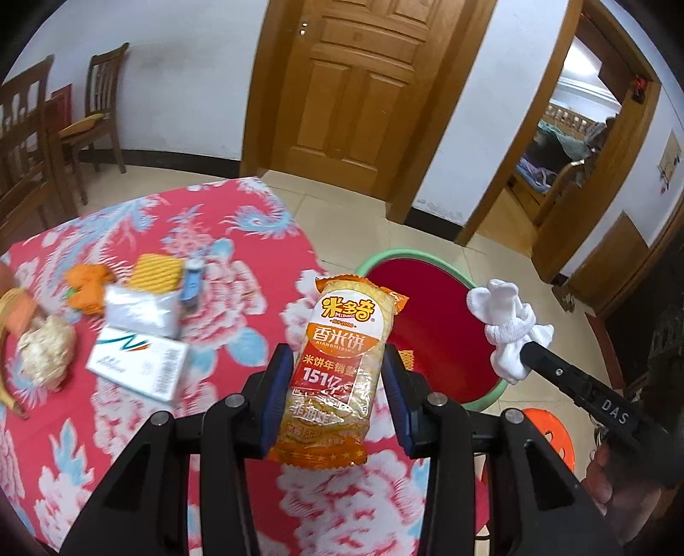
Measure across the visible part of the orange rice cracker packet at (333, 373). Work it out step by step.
True size ~ 3.7 cm
Opposite edges: (294, 362), (377, 385)
Size in pixels = sqrt((377 - 294)**2 + (385 - 362)**2) = 86 px
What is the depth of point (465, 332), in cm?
40.5
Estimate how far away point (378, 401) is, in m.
0.208
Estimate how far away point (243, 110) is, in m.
1.082
